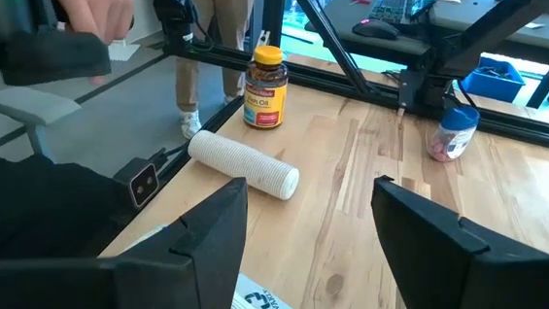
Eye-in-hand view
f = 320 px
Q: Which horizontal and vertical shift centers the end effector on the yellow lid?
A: Correction is 3.6 centimetres to the left and 0.1 centimetres up.
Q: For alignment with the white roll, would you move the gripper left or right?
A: Pretty sure it's left.
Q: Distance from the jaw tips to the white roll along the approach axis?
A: 30.5 centimetres.
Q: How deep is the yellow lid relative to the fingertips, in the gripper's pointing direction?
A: The yellow lid: 42.8 centimetres.
